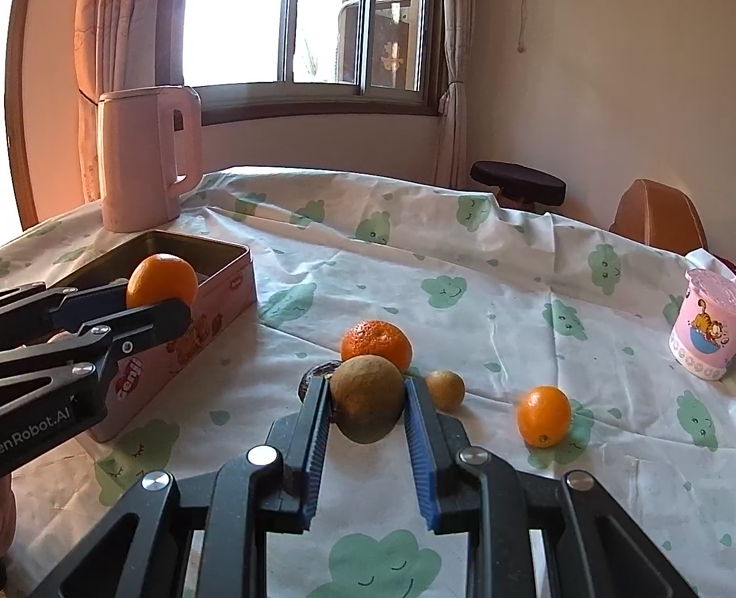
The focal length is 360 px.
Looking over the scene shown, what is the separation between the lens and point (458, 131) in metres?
2.142

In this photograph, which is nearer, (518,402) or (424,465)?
(424,465)

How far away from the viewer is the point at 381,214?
17.31 inches

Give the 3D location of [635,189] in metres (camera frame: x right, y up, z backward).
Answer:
(1.179, 0.476, -1.190)

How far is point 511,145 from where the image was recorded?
2192 mm

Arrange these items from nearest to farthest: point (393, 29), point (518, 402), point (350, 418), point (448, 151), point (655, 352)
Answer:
point (350, 418), point (518, 402), point (655, 352), point (393, 29), point (448, 151)

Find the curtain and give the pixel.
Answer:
(110, 6)

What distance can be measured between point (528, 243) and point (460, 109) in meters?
2.127

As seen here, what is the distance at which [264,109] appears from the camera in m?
1.272

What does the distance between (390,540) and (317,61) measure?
1855 millimetres

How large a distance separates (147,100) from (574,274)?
593 mm

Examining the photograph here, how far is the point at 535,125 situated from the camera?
2.025 meters

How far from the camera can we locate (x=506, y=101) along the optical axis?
2.082m

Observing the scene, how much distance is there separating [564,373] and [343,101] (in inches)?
66.66

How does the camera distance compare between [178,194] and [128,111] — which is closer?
[128,111]

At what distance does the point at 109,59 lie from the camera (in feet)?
2.142

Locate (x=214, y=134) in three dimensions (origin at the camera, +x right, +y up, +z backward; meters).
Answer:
(-0.580, 0.624, -1.163)

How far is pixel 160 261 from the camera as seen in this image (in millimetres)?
145

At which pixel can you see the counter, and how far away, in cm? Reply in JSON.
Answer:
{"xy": [476, 314], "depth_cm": 31.5}
